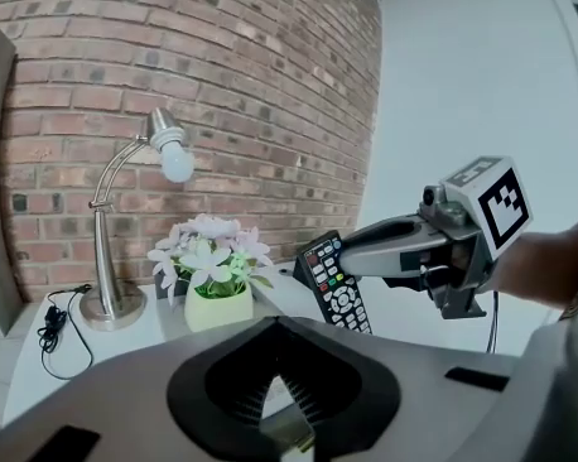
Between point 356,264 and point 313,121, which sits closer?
point 356,264

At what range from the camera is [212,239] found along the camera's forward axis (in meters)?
0.272

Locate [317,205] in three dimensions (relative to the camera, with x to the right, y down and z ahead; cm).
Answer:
(12.1, -11.0, 80.6)

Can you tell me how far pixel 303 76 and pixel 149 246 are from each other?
2.427 feet

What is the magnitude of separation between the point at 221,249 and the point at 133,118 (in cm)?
38.4

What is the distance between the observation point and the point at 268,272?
0.680 metres

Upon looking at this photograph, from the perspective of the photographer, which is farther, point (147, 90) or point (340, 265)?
point (147, 90)

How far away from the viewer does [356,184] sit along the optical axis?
972 mm

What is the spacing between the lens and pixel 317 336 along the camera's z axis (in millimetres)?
82

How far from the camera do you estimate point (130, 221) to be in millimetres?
376

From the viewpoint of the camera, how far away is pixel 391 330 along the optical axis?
1.546 ft

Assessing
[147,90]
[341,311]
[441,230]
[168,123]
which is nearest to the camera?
[441,230]

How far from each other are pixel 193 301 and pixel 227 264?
103 mm

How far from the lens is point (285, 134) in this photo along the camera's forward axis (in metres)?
0.598

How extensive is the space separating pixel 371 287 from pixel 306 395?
2.312ft

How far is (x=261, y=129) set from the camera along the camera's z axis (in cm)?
53.5

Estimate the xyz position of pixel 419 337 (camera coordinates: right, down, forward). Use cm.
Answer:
(37.1, 30.0, 44.9)
